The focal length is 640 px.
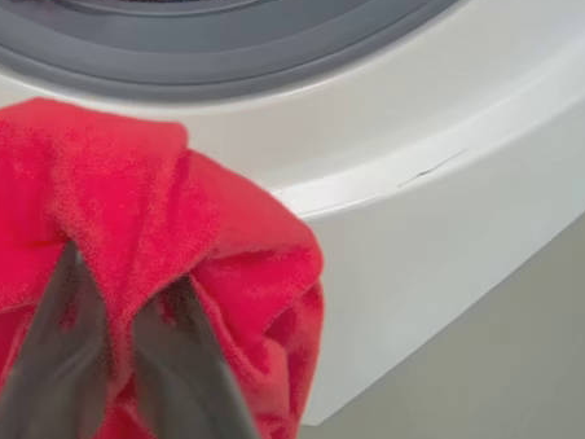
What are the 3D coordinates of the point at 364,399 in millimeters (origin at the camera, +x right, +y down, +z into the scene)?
(61, 163, 642)

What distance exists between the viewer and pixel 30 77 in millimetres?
270

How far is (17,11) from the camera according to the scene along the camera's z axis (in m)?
0.25

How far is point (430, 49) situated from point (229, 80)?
0.306 ft

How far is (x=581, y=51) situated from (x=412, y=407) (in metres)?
0.43

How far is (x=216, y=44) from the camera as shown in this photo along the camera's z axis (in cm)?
28.8

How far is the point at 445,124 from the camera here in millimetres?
337

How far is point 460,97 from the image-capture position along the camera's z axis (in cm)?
32.9

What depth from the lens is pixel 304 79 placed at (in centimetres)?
30.8

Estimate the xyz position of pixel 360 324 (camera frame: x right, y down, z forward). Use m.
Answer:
(0.042, 0.069, 0.461)

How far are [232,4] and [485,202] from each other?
0.17 meters

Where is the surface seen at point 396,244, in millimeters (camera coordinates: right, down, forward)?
(57, 13, 395)

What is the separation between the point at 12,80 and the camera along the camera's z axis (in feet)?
0.88

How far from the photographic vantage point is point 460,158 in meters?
0.34

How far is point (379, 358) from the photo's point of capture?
507 mm
